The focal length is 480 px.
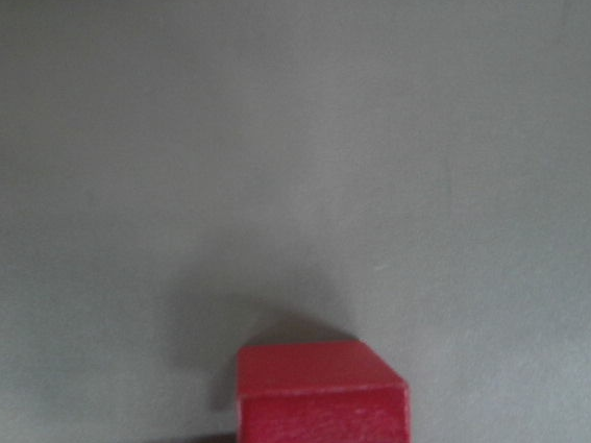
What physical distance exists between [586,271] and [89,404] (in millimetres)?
203

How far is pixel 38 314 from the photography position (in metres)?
0.176

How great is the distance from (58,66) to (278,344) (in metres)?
0.132

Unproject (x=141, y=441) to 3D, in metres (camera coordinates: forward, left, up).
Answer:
(0.180, 0.058, -0.083)

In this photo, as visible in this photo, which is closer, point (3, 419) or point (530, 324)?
point (3, 419)

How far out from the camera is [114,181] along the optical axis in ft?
0.585

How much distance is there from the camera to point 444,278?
19.4cm

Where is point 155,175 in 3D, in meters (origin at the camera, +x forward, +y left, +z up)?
(0.180, 0.052, 0.017)

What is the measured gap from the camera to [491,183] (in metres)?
0.196

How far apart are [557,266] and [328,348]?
101mm

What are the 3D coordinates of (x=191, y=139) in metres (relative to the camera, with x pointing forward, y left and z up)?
(0.182, 0.039, 0.031)

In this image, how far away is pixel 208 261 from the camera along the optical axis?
0.600 ft

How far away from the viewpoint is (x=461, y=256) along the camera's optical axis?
195 mm

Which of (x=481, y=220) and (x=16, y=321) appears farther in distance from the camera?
(x=481, y=220)

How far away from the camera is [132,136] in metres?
0.179

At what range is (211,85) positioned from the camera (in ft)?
0.598

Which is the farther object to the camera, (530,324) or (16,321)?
(530,324)

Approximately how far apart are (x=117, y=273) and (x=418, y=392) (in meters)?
0.125

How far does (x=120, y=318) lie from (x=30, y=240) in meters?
0.043

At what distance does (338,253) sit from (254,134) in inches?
2.20

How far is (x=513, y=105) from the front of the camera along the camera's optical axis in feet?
0.645
